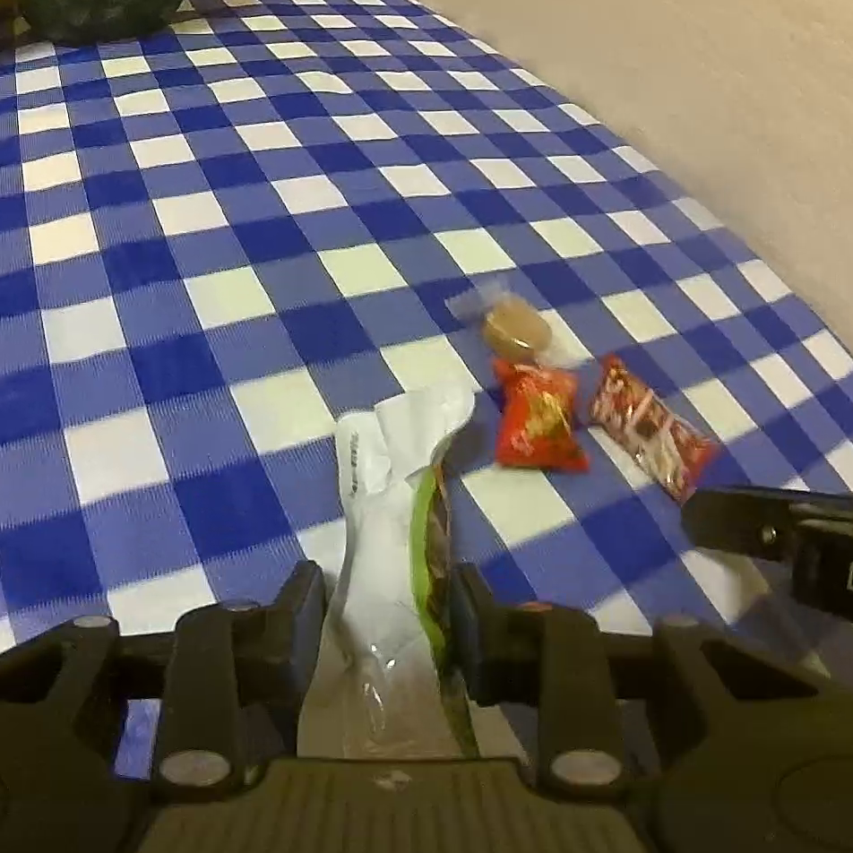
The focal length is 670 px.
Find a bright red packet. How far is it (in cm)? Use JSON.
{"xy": [535, 435], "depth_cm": 20.4}
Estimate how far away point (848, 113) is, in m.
0.262
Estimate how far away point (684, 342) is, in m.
0.272
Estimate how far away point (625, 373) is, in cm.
23.1
